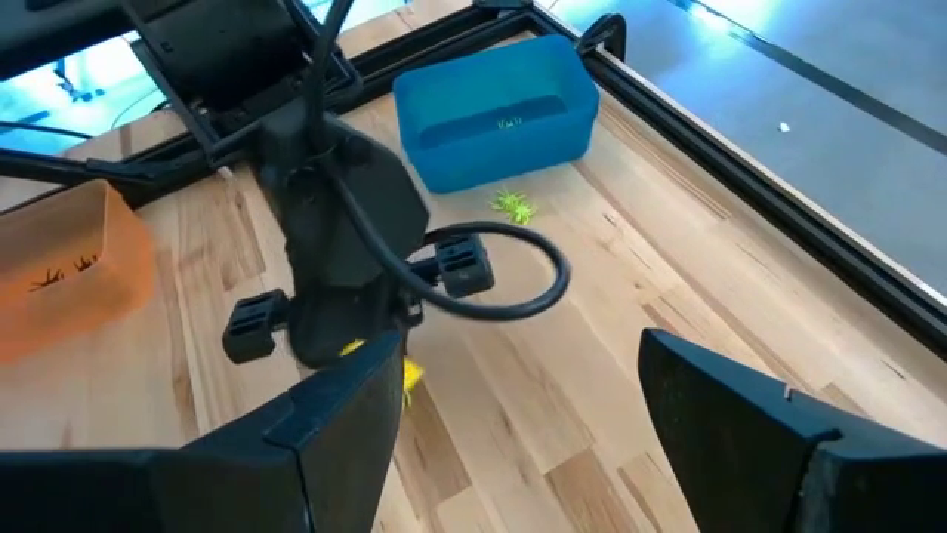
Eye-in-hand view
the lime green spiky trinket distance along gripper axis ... 35 cm
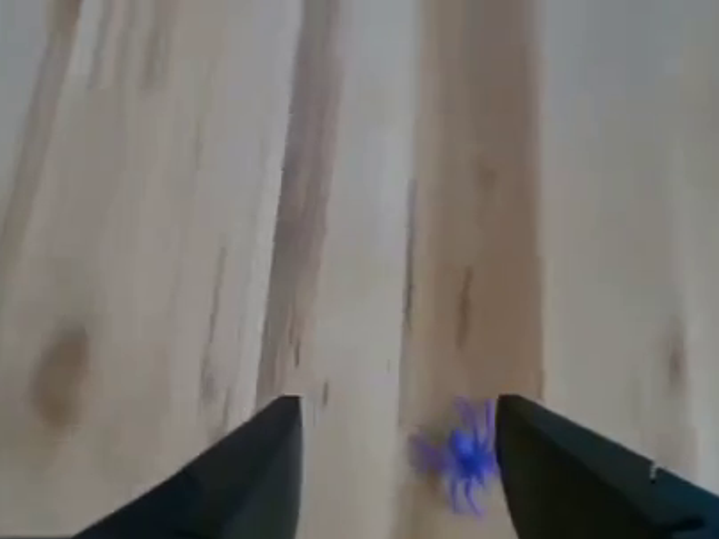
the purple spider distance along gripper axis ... 5 cm
